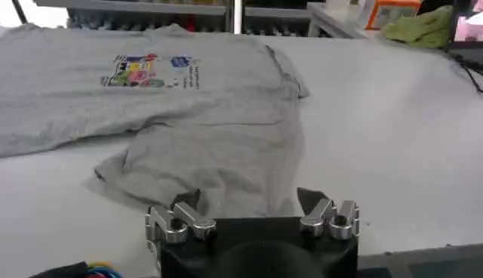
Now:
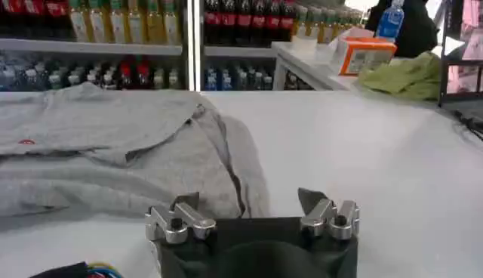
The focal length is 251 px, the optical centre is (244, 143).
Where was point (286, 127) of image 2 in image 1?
[315, 58]
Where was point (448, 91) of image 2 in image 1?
[456, 39]
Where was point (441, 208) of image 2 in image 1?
[413, 101]
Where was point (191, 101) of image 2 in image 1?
[246, 40]
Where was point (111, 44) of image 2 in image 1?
[165, 4]
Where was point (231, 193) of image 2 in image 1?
[278, 84]
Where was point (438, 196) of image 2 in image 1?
[414, 96]
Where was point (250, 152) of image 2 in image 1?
[290, 68]
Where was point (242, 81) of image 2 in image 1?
hidden
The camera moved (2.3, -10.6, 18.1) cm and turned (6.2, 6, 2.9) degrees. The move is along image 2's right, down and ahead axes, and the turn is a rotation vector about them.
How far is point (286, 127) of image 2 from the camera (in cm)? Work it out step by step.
In image 1: (315, 58)
Lens distortion: small
Without the rotation = (315, 58) rotated by (-6.2, -6, -2.9) degrees = (282, 86)
Disparity in y = 86 − 127 = -41 px
Pixels from centre = 86 − 143 = -57 px
Depth = (focal length × move down − pixels from centre × move ahead) ÷ disparity = (251 × (-10.6) − (-57) × 18.1) ÷ (-41) = (-2660.6 − (-1031.7)) ÷ (-41) = -1628.9 ÷ (-41) = 39.7 cm
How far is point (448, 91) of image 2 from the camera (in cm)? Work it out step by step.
In image 1: (456, 39)
Lens distortion: small
Without the rotation = (456, 39) rotated by (-6.2, -6, -2.9) degrees = (404, 67)
Disparity in x = 404 − 448 = -44 px
Pixels from centre = 404 − 244 = 160 px
Depth = (focal length × move right − pixels from centre × move ahead) ÷ disparity = (251 × 2.3 − 160 × 18.1) ÷ (-44) = (577.3 − 2896) ÷ (-44) = -2318.7 ÷ (-44) = 52.7 cm
